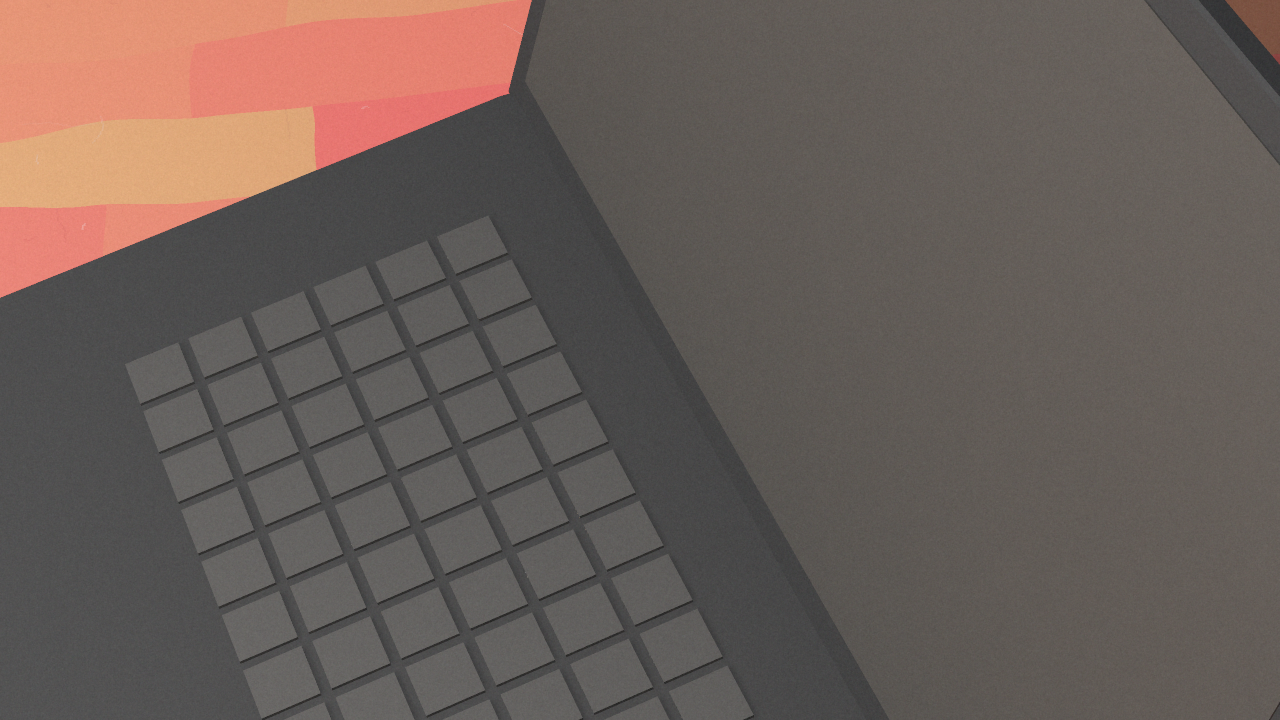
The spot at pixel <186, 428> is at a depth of thirty inches.
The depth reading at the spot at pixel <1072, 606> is twenty-three inches.
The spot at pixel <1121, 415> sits twenty-two inches from the camera.
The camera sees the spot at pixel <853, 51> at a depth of twenty-five inches.
